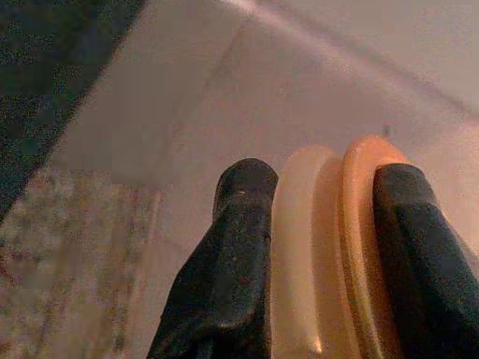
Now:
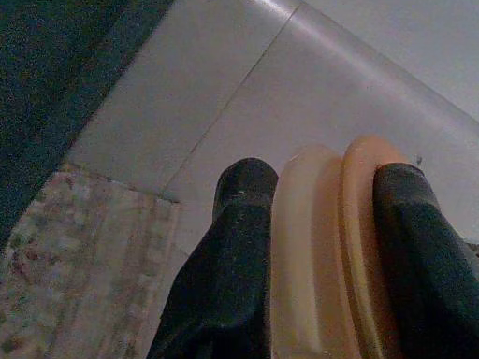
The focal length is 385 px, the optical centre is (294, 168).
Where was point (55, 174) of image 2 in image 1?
[37, 173]
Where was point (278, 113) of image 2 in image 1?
[251, 100]
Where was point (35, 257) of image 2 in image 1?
[19, 258]
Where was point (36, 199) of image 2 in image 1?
[18, 200]
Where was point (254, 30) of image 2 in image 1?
[223, 25]
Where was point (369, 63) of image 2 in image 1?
[332, 46]
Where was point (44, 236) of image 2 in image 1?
[28, 236]
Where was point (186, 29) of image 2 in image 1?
[159, 29]
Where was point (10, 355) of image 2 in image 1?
out of view
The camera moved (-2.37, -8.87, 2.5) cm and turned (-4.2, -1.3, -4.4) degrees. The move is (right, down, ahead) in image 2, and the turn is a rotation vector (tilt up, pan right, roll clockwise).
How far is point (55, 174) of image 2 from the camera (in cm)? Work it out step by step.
Match in image 1: (37, 173)
Lens distortion: small
Corrected for the turn = (37, 173) rotated by (4.2, 1.3, 4.4) degrees = (50, 126)
Parallax in y = 126 − 174 = -48 px
Pixels from centre = 126 − 168 = -42 px
Depth = (focal length × move down − pixels from centre × move ahead) ÷ parallax = (385 × (-8.87) − (-42) × 2.5) ÷ (-48) = (-3414.95 − (-105)) ÷ (-48) = -3309.95 ÷ (-48) = 69.0 cm
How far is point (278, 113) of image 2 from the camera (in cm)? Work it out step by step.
Match in image 1: (251, 100)
Lens distortion: small
Corrected for the turn = (251, 100) rotated by (4.2, 1.3, 4.4) degrees = (266, 68)
Parallax in y = 68 − 113 = -45 px
Pixels from centre = 68 − 168 = -100 px
Depth = (focal length × move down − pixels from centre × move ahead) ÷ parallax = (385 × (-8.87) − (-100) × 2.5) ÷ (-45) = (-3414.95 − (-250)) ÷ (-45) = -3164.95 ÷ (-45) = 70.3 cm
